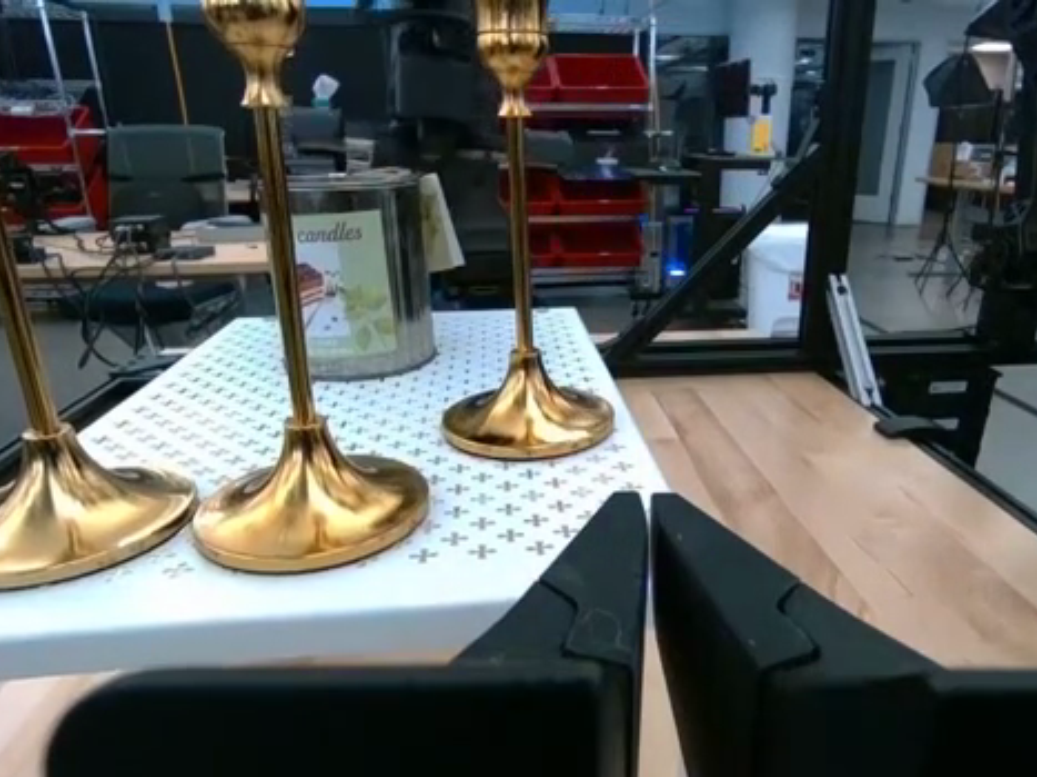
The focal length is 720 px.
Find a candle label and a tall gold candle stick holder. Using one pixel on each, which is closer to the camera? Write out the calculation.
Candle label: pixel (343, 265), depth ~ 30.6 cm
Tall gold candle stick holder: pixel (323, 509), depth ~ 19.6 cm
Compare the depths: 19.6 < 30.6
Closer: tall gold candle stick holder
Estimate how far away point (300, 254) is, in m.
0.303
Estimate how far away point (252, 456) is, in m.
0.260
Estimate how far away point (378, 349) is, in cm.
32.8
